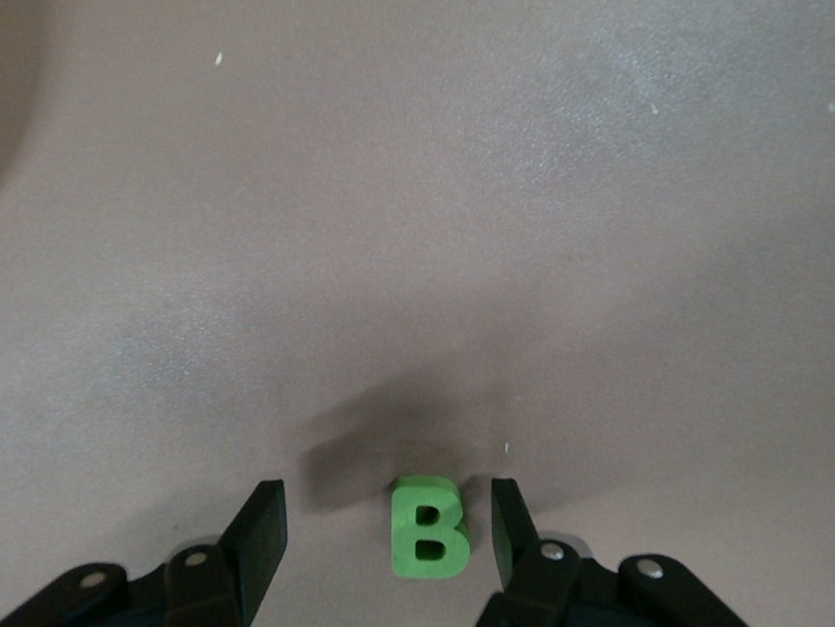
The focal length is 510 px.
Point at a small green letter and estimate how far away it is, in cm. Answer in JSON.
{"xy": [431, 542], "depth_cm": 16.5}
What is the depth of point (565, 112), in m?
0.146
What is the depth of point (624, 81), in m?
0.144
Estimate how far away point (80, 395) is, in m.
0.165
